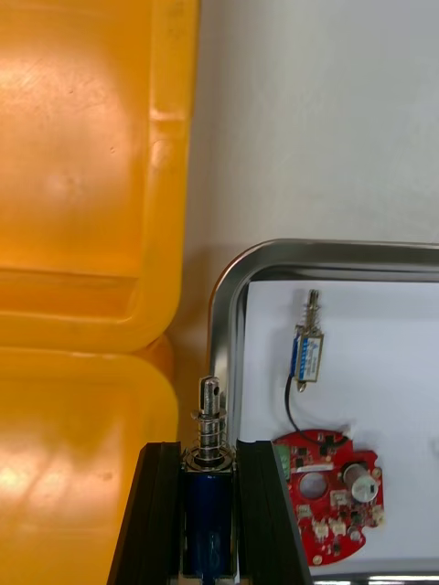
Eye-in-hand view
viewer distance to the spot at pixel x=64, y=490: 231 millimeters.
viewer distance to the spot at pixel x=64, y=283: 194 millimeters.
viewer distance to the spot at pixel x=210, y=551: 87 millimeters.
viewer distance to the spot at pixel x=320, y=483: 232 millimeters.
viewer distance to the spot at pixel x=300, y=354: 205 millimeters.
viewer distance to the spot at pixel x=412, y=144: 202 millimeters.
